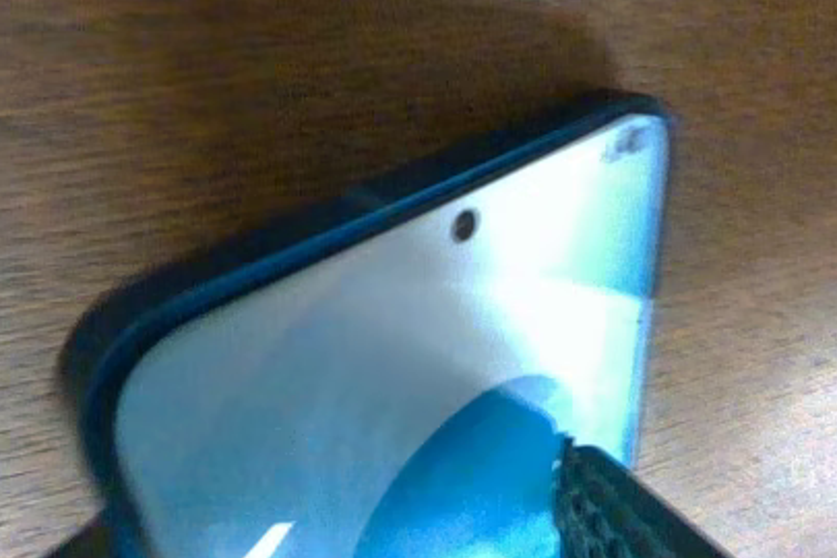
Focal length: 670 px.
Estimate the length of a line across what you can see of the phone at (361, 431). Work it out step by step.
Actual size ~ 7.5 cm
Opposite edges: (113, 527), (649, 320)
Size in pixels = sqrt((649 - 113)**2 + (527 - 320)**2) = 575 px
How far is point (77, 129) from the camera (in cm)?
7.2
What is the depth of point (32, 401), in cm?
8.4
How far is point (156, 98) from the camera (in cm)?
7.3
